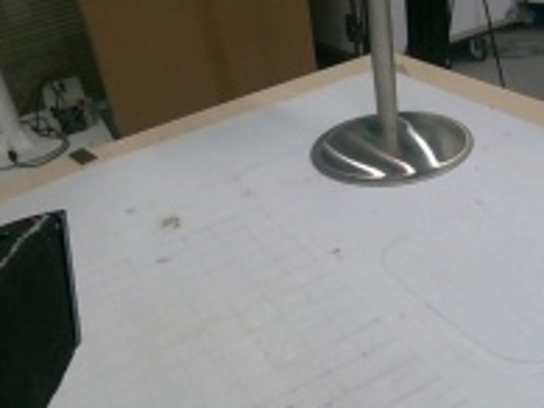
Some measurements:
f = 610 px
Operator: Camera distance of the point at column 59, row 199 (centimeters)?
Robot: 59.7 centimeters, roughly.
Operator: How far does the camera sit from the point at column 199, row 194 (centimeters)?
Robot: About 55.6 centimeters.
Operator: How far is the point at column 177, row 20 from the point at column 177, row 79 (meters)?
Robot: Best guess: 0.201 meters.
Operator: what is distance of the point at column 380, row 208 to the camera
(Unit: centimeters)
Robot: It's 48.5 centimeters away.
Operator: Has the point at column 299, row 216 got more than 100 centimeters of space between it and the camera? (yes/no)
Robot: No
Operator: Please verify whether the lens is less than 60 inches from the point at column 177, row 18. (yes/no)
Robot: No
